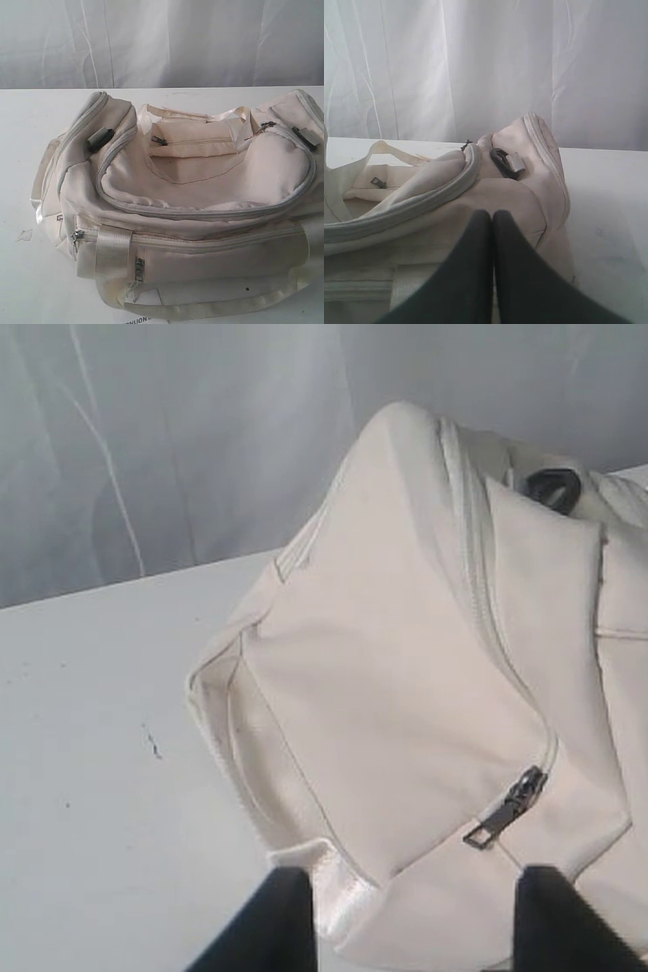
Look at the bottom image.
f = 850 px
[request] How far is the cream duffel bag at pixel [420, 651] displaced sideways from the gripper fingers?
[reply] 0.7 cm right
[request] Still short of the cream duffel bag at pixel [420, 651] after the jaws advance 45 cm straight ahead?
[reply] No
